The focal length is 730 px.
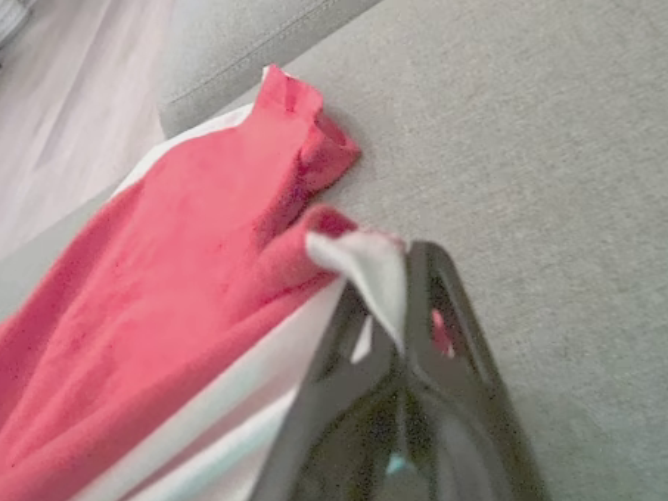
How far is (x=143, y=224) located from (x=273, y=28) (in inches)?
13.07

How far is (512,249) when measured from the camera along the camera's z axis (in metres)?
0.250

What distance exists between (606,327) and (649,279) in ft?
0.065

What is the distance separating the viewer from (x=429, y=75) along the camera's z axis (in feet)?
1.126

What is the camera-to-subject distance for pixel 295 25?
2.031 feet

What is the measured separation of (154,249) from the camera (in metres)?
0.329

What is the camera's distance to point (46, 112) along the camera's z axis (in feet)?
7.398

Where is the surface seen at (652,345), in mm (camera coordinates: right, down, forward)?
(91, 27, 203)

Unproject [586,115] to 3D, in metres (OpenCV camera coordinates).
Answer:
(0.095, -0.051, 0.264)

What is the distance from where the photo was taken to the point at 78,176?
1.748m

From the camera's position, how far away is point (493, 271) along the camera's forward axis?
250mm

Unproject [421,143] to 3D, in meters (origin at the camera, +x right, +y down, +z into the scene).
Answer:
(0.038, -0.047, 0.314)

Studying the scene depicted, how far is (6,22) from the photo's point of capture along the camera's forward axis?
10.688ft

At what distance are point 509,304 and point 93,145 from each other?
1.716 metres

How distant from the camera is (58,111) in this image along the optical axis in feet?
7.134

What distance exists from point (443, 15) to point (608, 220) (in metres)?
0.185
